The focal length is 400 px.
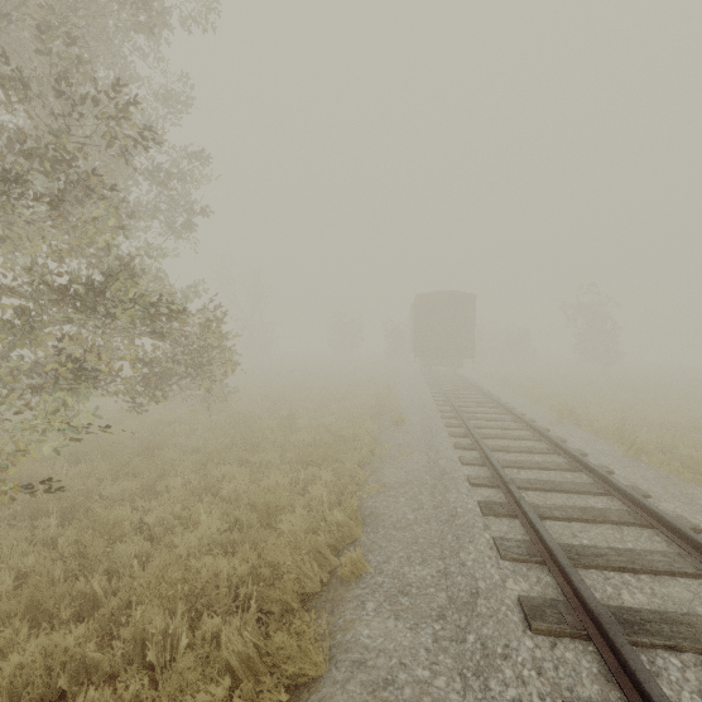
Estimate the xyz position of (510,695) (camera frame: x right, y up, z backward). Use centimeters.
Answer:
(103, -222, -254)

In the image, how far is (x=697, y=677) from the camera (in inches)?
106

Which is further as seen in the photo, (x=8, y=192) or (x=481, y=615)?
(x=8, y=192)

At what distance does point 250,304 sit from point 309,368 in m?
11.8

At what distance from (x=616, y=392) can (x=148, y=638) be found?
21459 millimetres

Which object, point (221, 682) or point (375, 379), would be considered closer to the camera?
point (221, 682)

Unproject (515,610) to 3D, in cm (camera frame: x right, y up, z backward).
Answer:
(137, -217, -332)

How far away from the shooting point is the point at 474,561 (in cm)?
410

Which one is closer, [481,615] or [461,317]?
[481,615]

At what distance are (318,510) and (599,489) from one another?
13.8 ft

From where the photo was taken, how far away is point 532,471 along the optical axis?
6.91m

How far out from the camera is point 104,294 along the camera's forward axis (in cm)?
516

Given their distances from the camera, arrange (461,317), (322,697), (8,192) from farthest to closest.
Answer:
(461,317) > (8,192) > (322,697)

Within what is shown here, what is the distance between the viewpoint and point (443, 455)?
7863 millimetres

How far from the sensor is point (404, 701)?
8.56 ft

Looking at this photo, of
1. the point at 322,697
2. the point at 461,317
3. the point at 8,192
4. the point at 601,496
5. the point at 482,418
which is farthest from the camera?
the point at 461,317

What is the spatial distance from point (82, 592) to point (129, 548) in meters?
0.79

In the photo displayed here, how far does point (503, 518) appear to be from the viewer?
199 inches

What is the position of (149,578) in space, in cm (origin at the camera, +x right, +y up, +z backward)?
(-214, -243, -417)

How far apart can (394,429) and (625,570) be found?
7.02 m

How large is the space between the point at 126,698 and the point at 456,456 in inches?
239

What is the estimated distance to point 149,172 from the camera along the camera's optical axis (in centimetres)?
817
